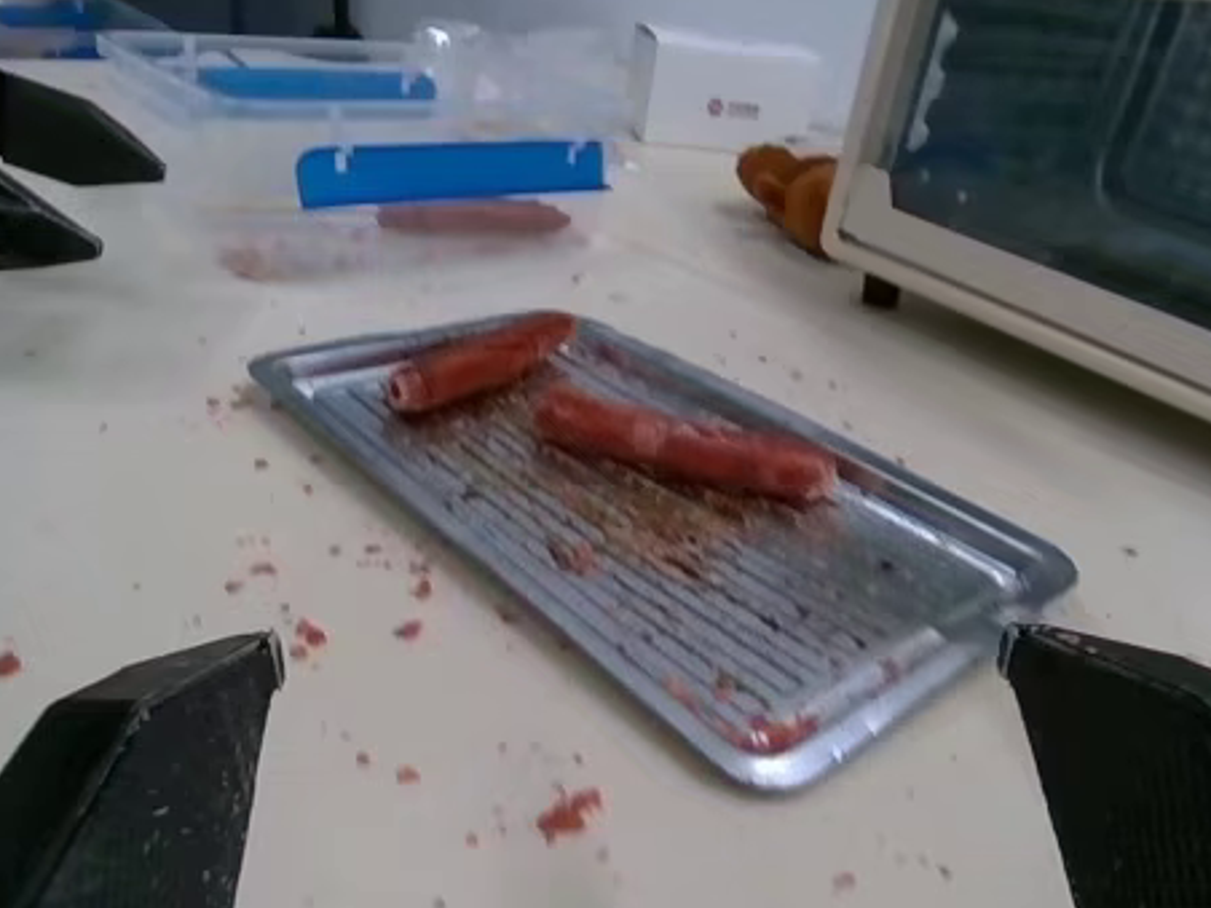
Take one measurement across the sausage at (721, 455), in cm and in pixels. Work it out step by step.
Real size ≈ 9.5 cm
Edge pixels: (537, 411), (834, 482)
Size in the image = sqrt((834 - 537)^2 + (482 - 411)^2) = 305 px
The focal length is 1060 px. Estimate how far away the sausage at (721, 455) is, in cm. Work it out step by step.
Distance = focal length * real size / size in the image = 1060 * 9.5 / 305 = 33.0 cm
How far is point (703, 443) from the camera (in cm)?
32.7
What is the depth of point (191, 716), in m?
0.081
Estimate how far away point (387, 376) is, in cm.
36.5
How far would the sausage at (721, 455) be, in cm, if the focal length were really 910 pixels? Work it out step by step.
Distance = focal length * real size / size in the image = 910 * 9.5 / 305 = 28.3 cm
